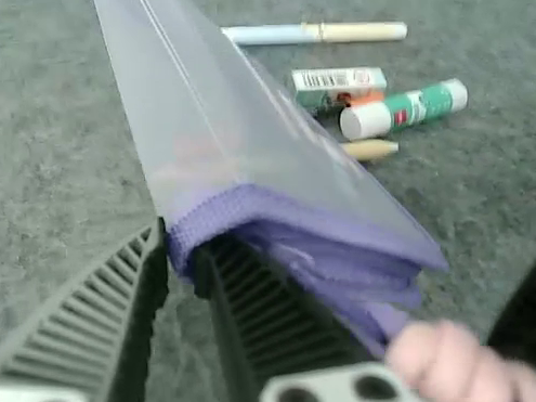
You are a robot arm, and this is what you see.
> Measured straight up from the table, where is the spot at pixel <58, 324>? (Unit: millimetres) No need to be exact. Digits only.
121
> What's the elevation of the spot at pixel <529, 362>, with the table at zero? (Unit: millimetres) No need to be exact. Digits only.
126
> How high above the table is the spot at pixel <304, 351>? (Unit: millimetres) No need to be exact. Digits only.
128
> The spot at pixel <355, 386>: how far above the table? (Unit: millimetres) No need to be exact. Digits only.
134
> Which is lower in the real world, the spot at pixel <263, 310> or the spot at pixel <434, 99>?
spot at pixel <434, 99>
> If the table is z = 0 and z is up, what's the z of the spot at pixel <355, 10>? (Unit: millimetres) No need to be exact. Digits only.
0
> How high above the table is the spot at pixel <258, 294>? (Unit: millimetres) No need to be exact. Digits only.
118
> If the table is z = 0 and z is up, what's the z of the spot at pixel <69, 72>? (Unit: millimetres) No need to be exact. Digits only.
0
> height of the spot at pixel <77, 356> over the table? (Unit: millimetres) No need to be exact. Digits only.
125
